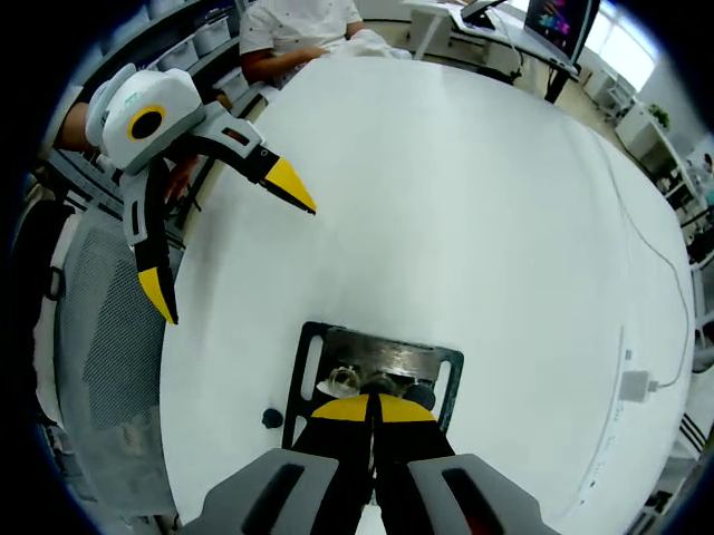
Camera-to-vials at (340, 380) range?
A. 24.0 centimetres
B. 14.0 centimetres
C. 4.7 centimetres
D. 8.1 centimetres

B

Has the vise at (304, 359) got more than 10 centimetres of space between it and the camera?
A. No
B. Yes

B

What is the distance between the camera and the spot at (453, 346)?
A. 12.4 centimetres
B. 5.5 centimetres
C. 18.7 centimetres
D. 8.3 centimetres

C

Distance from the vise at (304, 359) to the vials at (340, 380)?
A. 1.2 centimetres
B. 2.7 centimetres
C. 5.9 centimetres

C

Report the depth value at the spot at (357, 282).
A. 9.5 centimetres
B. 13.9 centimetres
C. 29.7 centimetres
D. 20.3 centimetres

D

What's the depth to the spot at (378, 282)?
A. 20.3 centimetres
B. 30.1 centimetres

A

